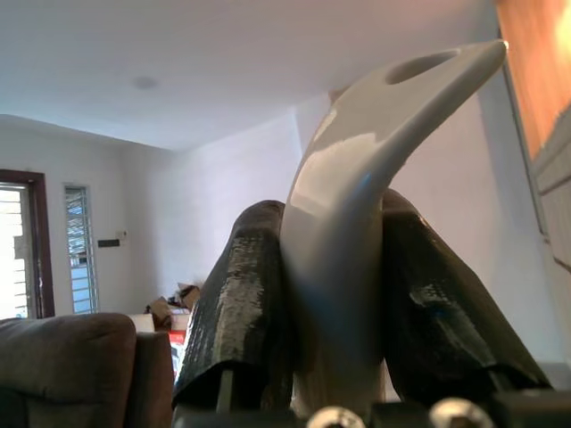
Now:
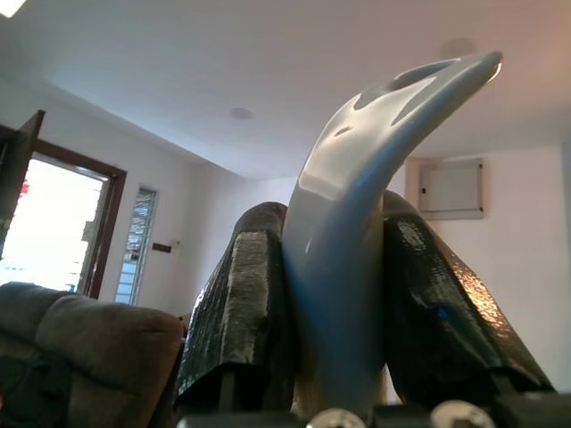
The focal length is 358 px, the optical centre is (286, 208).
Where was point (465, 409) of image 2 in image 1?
on the gripper
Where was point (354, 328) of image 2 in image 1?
on the gripper
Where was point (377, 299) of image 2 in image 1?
on the gripper
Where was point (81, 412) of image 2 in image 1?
out of view
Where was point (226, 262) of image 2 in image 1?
on the gripper
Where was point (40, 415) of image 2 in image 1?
out of view
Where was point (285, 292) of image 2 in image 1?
on the gripper
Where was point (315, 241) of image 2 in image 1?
moved
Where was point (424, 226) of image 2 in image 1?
on the gripper
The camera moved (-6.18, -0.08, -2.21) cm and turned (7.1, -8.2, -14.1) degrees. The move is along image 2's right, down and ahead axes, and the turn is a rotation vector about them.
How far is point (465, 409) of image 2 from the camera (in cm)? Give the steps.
Same point in image 1: it moves with the camera, so can't triangulate
Depth by eye: about 7.4 cm
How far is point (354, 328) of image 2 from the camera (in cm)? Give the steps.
Same point in image 1: it moves with the camera, so can't triangulate
Depth by eye: about 6.6 cm
